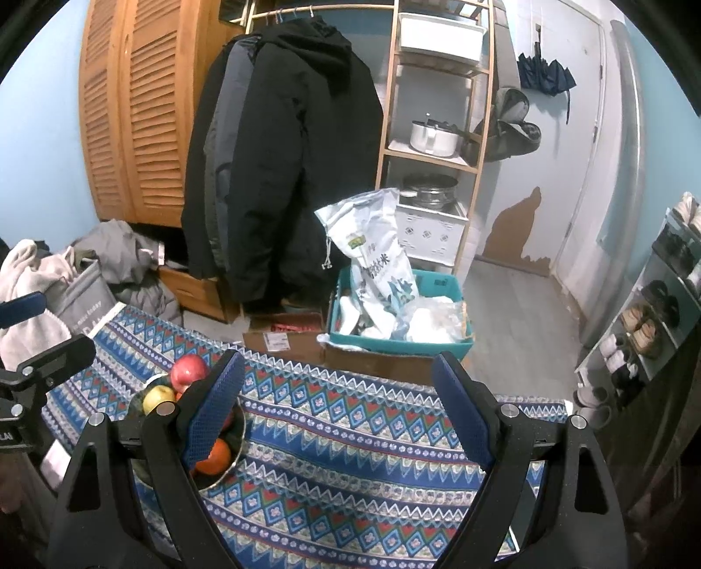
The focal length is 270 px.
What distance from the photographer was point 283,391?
450mm

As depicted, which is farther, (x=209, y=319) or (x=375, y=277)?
(x=209, y=319)

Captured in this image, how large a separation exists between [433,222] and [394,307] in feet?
0.929

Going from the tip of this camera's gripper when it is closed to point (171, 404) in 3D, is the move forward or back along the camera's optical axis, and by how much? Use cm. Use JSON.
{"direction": "back", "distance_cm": 6.0}

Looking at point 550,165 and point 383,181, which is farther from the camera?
point 550,165

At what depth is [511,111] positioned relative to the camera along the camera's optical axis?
571mm

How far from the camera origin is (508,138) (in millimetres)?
593

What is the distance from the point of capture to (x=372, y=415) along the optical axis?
1.405 feet

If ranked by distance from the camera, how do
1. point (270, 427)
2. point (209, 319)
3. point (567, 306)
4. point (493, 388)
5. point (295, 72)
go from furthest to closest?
1. point (567, 306)
2. point (209, 319)
3. point (493, 388)
4. point (295, 72)
5. point (270, 427)

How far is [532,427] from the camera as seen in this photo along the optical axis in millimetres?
58

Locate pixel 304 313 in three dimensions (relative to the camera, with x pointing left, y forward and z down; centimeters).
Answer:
(12.4, 95.6, 10.7)

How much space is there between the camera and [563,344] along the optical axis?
1.021m

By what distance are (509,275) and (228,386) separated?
1.809 meters

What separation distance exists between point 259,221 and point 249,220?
0.025 m

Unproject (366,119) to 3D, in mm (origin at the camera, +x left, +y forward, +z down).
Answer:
(-81, 689, -481)

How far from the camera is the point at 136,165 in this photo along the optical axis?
684 millimetres

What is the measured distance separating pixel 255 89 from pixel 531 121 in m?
1.448

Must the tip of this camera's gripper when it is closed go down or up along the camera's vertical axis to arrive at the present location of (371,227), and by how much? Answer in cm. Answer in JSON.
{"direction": "up", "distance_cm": 17.1}

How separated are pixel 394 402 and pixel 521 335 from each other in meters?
1.019

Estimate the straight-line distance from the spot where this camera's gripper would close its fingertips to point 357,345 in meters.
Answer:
0.492

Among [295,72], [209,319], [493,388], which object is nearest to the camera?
[295,72]

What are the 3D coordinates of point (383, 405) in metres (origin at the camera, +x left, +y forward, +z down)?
(-0.078, 0.438, 0.217)

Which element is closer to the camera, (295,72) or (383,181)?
(295,72)

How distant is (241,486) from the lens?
30.0 cm

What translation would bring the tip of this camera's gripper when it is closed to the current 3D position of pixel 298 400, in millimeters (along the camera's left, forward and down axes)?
(71, 297, 163)

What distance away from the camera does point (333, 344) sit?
2.023 ft

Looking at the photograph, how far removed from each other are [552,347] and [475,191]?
0.958 m
